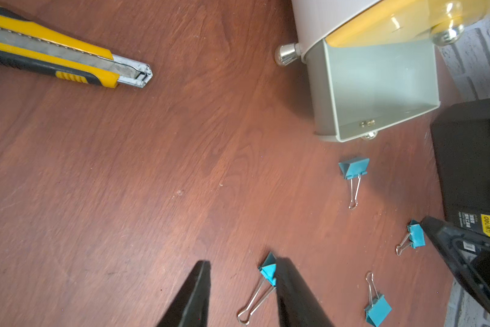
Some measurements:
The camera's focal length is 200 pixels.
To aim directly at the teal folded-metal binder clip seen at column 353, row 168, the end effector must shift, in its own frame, down.
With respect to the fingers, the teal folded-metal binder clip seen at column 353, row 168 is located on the right.
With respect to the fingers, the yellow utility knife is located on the left.
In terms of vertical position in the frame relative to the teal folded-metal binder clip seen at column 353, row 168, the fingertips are further down.
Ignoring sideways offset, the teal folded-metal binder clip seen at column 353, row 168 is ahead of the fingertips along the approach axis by 215 millimetres.
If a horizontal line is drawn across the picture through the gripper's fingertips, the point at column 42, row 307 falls below it.
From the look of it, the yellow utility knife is 136 millimetres from the camera.
